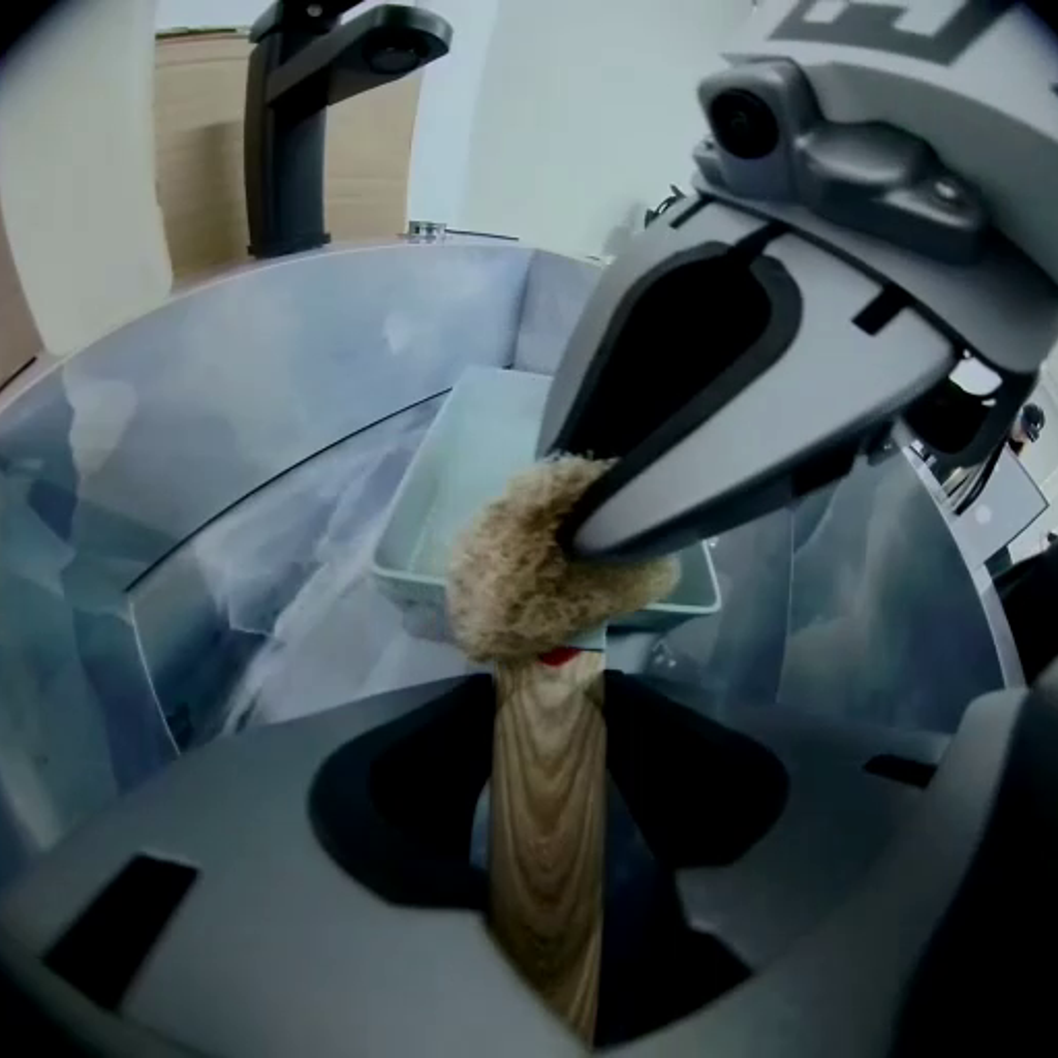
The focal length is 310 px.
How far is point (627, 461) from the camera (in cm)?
9.2
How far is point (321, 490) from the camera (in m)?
0.186
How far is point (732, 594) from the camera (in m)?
0.181
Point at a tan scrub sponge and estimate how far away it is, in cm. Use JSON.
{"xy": [519, 596], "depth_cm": 8.3}
